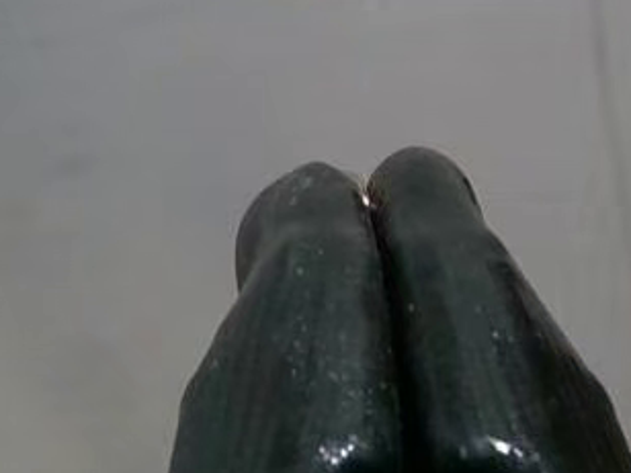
Input: Please report the distance between the lens and the spot at column 31, row 220. (Unit: mm) Digits only.
Output: 768
Input: how far away is the spot at column 31, row 220 from the spot at column 402, row 166
(Unit: mm) Digits only.
Output: 726
Input: Is the spot at column 402, row 166 nearer the camera than the spot at column 125, row 326 is? Answer yes or no.
Output: Yes
Input: Estimate depth: the spot at column 429, row 168. (Unit: mm) Digits only.
Output: 94
